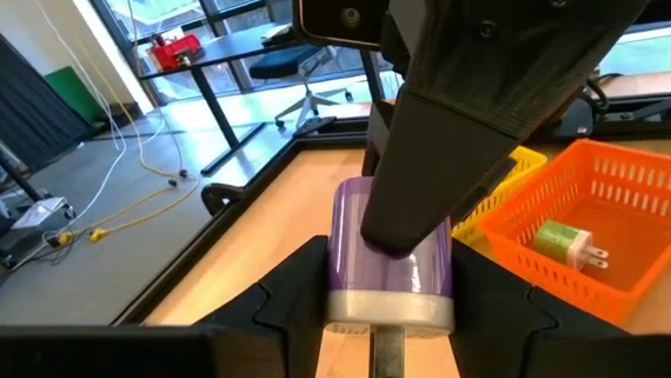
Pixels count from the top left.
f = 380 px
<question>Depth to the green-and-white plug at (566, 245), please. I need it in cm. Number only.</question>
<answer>29.1</answer>
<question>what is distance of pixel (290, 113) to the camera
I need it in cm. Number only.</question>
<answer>316.8</answer>
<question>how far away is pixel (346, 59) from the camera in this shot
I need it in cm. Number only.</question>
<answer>319.1</answer>
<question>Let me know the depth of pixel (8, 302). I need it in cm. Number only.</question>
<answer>222.2</answer>
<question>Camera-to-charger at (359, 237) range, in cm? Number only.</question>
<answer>8.8</answer>
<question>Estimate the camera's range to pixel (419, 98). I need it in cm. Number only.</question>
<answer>8.8</answer>
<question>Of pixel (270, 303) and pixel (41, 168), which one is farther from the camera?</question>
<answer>pixel (41, 168)</answer>
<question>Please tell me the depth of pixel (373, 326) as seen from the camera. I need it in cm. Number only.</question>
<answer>8.2</answer>
